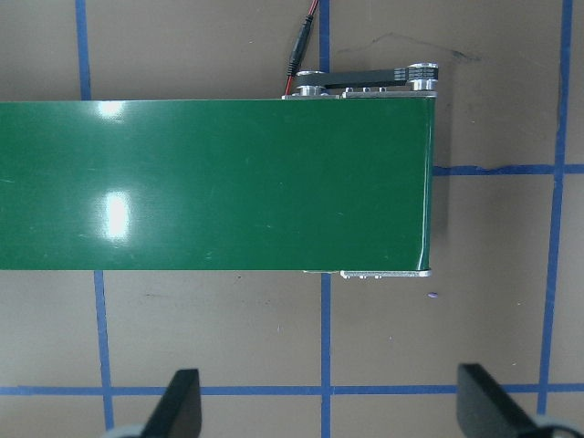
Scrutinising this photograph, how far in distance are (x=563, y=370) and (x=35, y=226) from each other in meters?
0.560

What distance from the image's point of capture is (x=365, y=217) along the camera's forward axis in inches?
14.72

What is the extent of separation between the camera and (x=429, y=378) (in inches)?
18.29

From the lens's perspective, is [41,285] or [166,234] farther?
[41,285]

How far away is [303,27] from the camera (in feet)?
1.344

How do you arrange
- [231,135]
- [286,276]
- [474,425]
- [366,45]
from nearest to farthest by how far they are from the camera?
[474,425]
[231,135]
[366,45]
[286,276]

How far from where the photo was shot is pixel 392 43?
41.5 cm

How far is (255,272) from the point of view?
0.450m

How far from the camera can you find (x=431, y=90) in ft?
1.172

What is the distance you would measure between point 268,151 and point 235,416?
1.000 ft

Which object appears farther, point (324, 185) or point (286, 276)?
point (286, 276)

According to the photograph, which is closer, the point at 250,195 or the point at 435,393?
the point at 250,195

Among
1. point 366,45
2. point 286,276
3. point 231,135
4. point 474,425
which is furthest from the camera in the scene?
point 286,276

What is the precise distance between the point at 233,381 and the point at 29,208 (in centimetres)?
27.1

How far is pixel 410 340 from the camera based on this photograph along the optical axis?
1.505ft

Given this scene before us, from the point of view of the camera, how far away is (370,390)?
0.468 m

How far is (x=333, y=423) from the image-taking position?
0.474 metres

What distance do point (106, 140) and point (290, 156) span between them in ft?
0.534

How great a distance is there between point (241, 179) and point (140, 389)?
0.910 ft

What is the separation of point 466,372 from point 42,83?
0.464 metres

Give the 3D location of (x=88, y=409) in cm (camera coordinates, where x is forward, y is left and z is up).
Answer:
(47.7, 23.6, -21.7)

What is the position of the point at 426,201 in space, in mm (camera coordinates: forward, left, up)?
(371, -115, 15)

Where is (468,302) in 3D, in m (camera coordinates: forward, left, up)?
(0.452, -0.185, -0.090)
